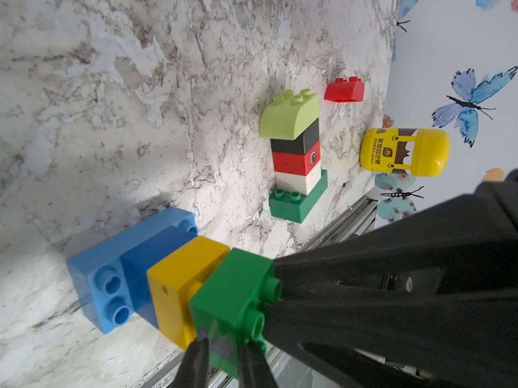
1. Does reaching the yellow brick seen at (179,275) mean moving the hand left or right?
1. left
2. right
1
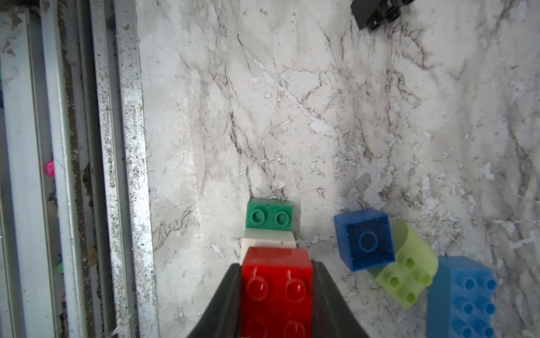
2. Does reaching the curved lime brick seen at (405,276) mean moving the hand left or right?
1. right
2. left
1
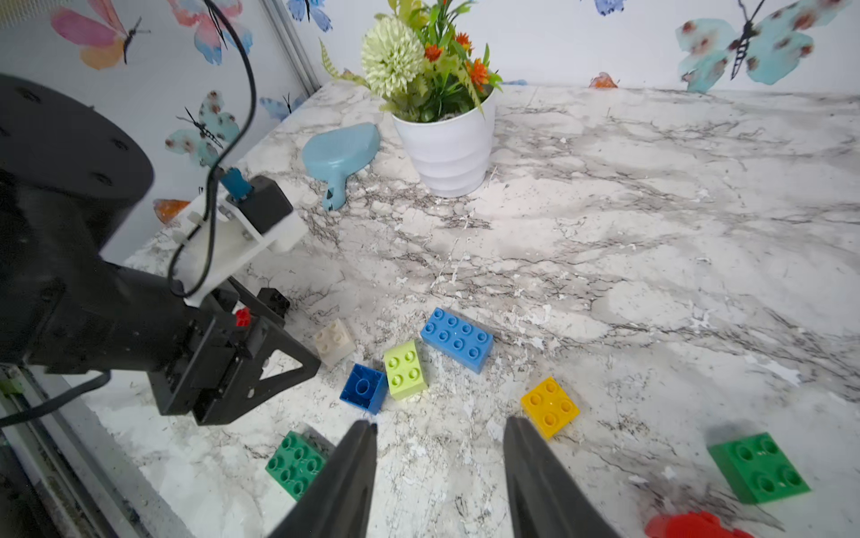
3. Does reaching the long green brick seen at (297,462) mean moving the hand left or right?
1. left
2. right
1
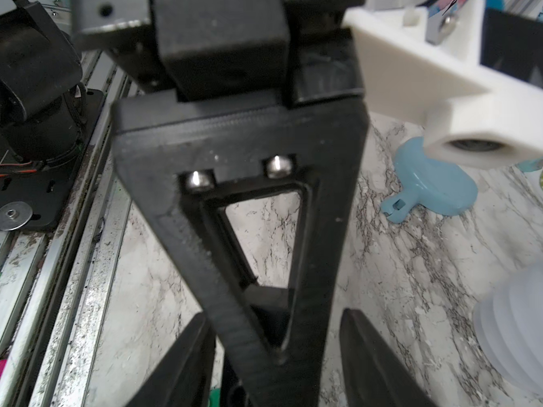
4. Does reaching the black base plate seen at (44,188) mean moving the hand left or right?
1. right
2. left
2
